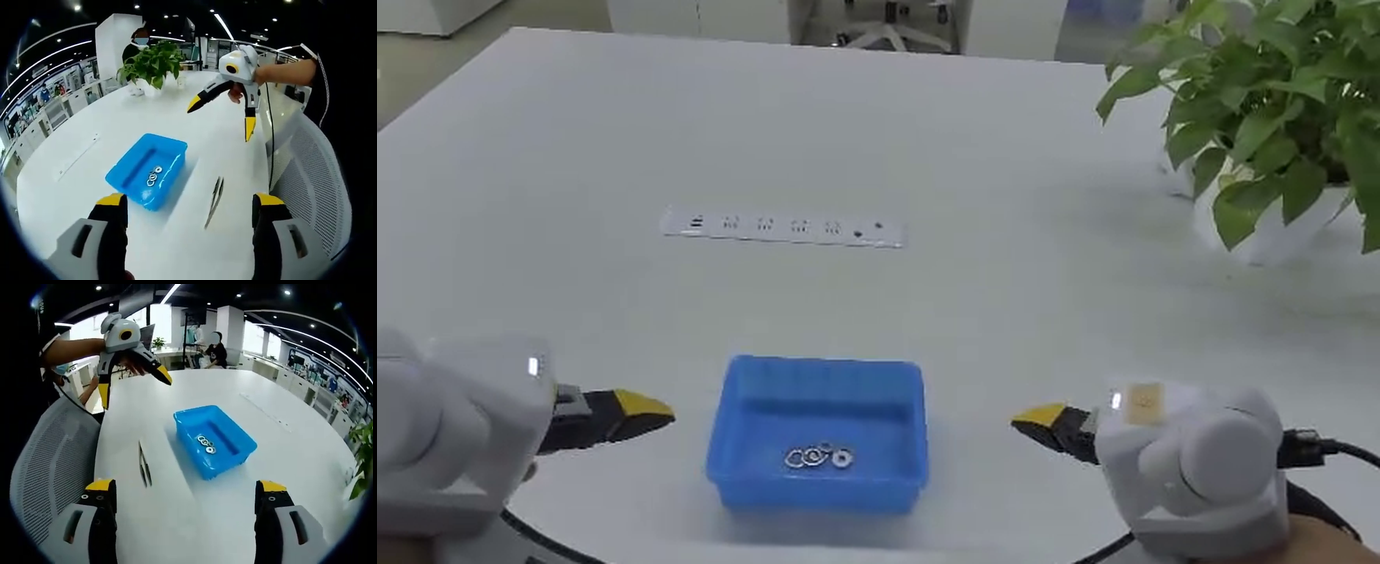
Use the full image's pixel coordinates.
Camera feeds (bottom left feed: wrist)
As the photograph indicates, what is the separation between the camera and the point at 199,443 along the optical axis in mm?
284

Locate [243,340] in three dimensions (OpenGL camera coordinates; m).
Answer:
(1.992, 3.077, -3.321)

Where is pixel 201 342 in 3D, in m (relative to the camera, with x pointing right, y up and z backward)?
(0.291, 1.819, -2.224)

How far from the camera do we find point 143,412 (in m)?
0.380

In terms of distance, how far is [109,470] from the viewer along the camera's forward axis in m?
0.210

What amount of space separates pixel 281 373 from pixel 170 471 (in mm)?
2755

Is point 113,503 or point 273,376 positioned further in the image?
point 273,376

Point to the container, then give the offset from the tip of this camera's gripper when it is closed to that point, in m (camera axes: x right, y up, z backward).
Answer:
[214, 439], offset (0.060, 0.030, -0.169)

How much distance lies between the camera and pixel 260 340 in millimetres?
3395

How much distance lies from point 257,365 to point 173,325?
275.2cm

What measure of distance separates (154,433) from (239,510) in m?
0.260

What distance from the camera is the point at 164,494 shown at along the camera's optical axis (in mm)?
189

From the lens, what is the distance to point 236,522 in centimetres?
14.6

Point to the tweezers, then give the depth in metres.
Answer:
(144, 464), 0.235 metres

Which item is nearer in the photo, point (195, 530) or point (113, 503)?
point (113, 503)

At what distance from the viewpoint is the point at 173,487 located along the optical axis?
0.658ft

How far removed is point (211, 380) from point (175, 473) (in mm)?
588

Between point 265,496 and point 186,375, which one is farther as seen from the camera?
point 186,375

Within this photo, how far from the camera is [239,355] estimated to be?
1990 millimetres
